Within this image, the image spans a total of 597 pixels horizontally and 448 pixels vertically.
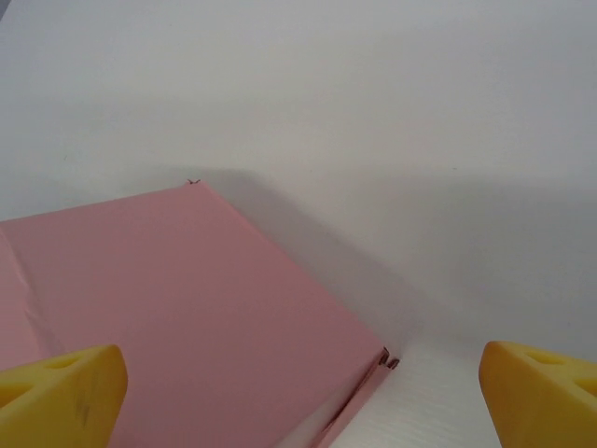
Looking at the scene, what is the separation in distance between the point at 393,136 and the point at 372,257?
76 millimetres

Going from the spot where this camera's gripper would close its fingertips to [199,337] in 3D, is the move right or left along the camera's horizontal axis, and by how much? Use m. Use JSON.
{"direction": "left", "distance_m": 0.043}

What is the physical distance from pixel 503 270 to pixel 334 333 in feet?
0.293

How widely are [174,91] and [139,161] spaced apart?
0.069 metres

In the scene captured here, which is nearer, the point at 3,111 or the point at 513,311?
the point at 513,311

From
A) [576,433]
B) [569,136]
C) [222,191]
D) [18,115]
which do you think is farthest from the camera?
[18,115]

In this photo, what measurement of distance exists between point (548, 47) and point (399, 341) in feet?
0.598

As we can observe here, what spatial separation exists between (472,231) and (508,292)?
0.035 meters

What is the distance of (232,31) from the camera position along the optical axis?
311mm

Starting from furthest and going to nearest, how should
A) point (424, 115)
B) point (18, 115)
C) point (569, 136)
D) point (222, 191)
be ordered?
point (18, 115)
point (222, 191)
point (424, 115)
point (569, 136)

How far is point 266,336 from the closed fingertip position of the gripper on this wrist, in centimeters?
6.8

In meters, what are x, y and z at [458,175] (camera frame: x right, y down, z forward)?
(0.087, -0.026, 0.201)

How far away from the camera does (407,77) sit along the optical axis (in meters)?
0.231

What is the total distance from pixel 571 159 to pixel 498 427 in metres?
0.152

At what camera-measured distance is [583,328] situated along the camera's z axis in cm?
16.0

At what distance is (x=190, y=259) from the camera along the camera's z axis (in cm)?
18.5

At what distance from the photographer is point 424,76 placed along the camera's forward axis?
227 millimetres

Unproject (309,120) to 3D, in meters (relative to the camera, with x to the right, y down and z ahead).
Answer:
(0.006, -0.071, 0.251)

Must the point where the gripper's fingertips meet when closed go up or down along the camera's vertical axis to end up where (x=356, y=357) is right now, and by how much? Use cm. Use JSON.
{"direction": "down", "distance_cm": 2.4}

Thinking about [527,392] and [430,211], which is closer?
[527,392]

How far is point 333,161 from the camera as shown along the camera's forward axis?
9.22 inches

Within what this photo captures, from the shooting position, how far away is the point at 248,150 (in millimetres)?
264

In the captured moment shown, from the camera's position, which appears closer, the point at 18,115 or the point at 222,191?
the point at 222,191

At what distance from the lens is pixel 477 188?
0.195 meters

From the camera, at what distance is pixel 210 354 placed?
0.146 meters

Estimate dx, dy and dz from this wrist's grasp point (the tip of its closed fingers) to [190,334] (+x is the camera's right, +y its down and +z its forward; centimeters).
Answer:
(-4.7, 1.1, 5.8)

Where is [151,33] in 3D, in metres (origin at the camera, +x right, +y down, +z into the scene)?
(-0.148, -0.189, 0.358)
